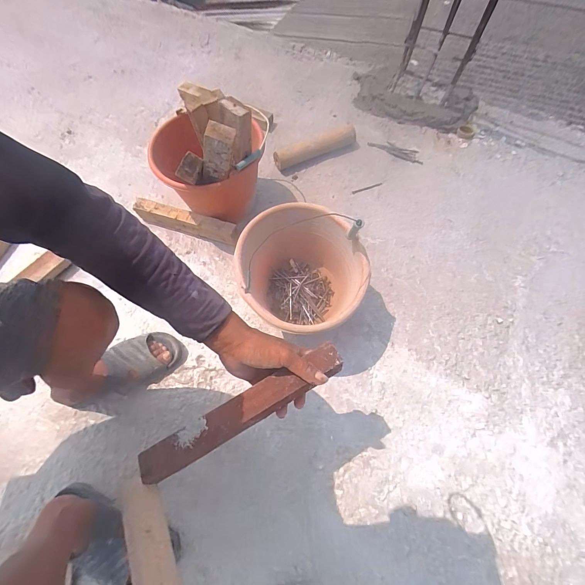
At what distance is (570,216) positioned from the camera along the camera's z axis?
943 millimetres

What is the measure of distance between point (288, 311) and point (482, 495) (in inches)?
22.50

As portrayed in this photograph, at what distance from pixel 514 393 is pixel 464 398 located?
0.117m

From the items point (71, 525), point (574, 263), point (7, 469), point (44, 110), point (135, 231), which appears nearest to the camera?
point (135, 231)

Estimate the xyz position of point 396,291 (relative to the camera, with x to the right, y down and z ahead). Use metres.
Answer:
(0.279, -0.003, 0.826)

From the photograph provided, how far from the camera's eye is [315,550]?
59.2cm

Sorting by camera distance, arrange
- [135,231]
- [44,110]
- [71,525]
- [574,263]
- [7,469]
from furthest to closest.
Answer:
[44,110], [574,263], [7,469], [71,525], [135,231]

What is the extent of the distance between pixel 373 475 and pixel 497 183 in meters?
0.970

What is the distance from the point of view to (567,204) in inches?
38.07

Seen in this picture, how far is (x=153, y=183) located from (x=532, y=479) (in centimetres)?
129.7

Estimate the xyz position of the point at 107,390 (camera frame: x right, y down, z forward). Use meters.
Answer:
(-0.408, 0.215, 0.678)

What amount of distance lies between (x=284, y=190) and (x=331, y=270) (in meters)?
0.365

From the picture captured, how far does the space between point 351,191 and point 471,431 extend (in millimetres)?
739

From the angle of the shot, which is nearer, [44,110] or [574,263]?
[574,263]

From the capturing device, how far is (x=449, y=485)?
649mm

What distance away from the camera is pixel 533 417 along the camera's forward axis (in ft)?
2.287

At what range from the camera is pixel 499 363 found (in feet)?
2.444

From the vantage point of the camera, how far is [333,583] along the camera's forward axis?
578mm

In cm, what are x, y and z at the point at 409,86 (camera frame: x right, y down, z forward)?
(47.0, -83.0, 124.1)

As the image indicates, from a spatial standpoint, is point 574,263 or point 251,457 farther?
point 574,263

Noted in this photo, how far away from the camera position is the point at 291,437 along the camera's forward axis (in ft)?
2.208

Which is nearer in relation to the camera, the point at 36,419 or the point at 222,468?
the point at 222,468

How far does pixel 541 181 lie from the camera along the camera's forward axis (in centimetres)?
100.9
